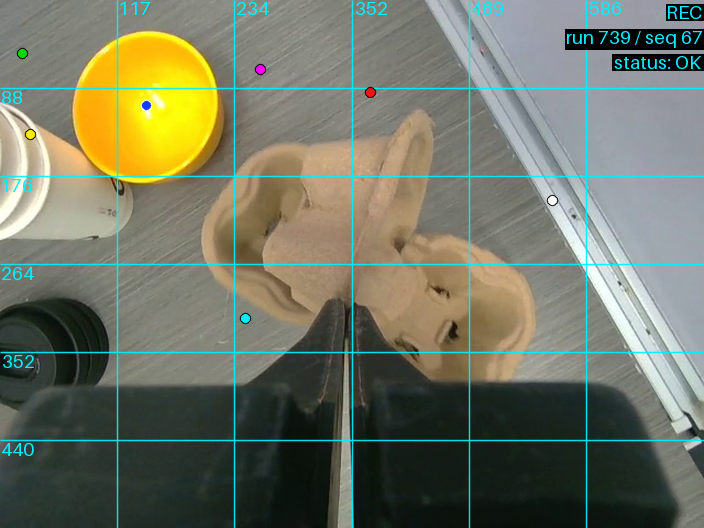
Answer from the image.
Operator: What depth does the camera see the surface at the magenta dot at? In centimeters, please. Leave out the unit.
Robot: 36.7
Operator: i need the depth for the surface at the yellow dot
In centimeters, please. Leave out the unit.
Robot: 25.5
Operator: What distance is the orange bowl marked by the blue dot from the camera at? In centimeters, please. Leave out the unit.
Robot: 34.9
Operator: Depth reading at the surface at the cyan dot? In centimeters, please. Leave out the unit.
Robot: 35.7
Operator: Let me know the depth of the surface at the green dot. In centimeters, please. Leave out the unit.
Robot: 38.9
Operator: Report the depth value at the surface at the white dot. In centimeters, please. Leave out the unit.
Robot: 34.1
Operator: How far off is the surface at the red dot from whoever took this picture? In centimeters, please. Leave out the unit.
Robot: 35.7
